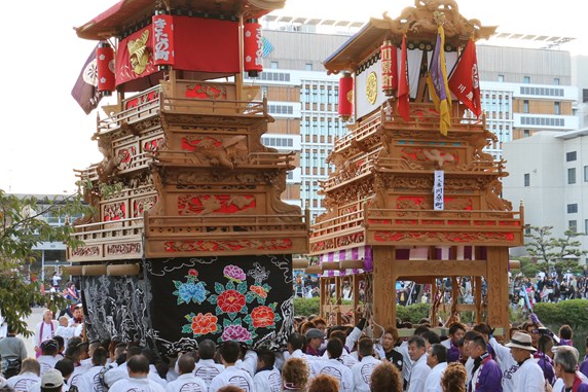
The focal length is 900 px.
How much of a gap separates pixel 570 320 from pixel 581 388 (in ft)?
97.0

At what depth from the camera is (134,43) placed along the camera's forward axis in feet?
60.7

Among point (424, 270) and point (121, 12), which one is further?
point (424, 270)

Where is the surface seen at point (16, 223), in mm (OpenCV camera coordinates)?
(-2960, 296, 9774)

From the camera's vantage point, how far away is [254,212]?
17747 mm

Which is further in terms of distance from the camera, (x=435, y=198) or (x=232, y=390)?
(x=435, y=198)

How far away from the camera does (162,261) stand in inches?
652

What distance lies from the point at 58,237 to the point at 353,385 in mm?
4005

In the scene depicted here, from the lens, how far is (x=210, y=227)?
16.9m

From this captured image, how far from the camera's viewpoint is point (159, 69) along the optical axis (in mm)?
17742

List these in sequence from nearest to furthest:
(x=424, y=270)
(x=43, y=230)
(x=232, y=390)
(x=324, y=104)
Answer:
(x=232, y=390)
(x=43, y=230)
(x=424, y=270)
(x=324, y=104)

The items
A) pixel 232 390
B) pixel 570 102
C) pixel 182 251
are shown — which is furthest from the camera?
pixel 570 102

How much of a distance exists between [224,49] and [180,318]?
5383mm

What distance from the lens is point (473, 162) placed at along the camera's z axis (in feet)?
77.6

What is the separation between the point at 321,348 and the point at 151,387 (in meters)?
5.52

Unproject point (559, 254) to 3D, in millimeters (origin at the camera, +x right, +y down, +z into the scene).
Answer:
(15203, 3355, 51200)

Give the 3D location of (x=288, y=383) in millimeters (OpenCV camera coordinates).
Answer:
(-51, 1722, 8336)

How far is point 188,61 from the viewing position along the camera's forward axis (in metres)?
17.7

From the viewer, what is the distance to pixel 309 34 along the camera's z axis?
2468 inches

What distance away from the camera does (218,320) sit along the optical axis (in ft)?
54.9

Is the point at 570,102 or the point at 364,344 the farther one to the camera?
the point at 570,102

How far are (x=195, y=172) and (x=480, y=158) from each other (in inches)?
372

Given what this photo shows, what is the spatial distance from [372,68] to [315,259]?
19.2 feet
